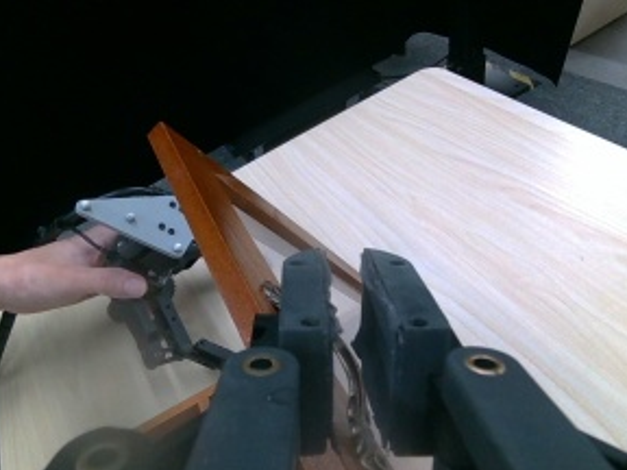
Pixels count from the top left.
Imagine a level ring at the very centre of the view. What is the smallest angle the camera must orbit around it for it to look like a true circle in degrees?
46°
